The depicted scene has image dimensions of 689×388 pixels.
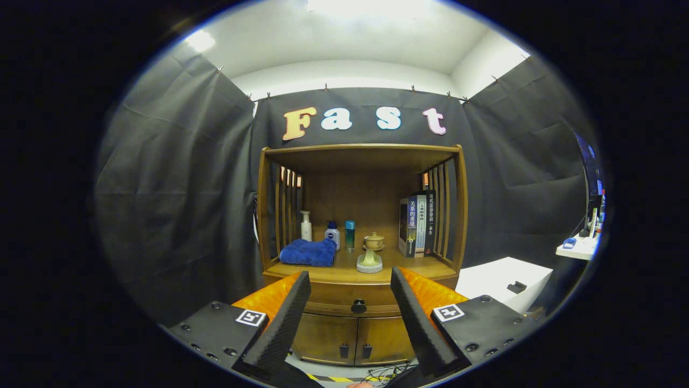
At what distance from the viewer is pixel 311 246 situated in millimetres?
570

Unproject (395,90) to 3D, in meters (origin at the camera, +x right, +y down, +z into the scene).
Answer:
(0.434, -1.171, 1.271)

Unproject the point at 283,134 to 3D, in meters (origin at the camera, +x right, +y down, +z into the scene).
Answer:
(-0.530, -0.626, 1.278)

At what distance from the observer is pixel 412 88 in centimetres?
127.8

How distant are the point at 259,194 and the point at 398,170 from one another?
0.545 meters

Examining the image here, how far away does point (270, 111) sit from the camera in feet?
4.330

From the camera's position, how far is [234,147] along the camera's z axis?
42.74 inches

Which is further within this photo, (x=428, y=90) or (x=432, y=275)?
(x=428, y=90)

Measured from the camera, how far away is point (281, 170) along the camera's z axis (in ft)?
1.931

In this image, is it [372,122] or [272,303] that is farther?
[372,122]

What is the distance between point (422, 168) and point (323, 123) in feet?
3.147

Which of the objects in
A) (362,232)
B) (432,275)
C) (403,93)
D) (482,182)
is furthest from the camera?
(403,93)

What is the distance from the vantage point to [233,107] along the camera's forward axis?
102.1 cm

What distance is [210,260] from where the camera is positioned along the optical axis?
74.4 centimetres

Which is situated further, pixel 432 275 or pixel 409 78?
pixel 409 78

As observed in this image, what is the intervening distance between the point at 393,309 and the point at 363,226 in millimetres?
462

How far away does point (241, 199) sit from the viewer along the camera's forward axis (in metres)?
1.140

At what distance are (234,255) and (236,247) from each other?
0.072 meters

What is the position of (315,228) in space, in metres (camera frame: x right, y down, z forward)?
(-0.155, 0.145, 0.811)

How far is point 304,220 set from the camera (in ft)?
2.382

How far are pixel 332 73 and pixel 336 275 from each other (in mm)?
2069

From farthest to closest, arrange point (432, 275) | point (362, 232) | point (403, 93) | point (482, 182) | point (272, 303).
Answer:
point (403, 93), point (482, 182), point (362, 232), point (432, 275), point (272, 303)

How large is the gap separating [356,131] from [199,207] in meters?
1.222
